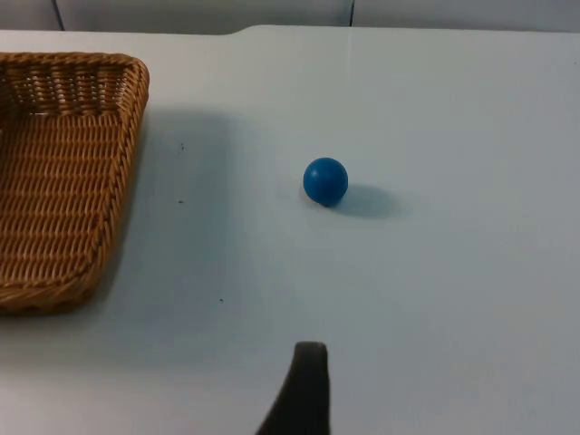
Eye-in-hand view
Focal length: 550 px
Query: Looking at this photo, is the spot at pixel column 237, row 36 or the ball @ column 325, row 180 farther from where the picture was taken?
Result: spot at pixel column 237, row 36
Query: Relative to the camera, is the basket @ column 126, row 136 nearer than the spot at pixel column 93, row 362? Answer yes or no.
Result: No.
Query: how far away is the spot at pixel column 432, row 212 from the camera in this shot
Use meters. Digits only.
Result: 0.532
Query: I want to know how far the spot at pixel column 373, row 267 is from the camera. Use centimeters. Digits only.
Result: 48.7
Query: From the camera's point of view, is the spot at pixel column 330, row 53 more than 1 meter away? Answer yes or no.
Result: No.
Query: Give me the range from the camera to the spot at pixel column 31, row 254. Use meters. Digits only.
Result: 0.477
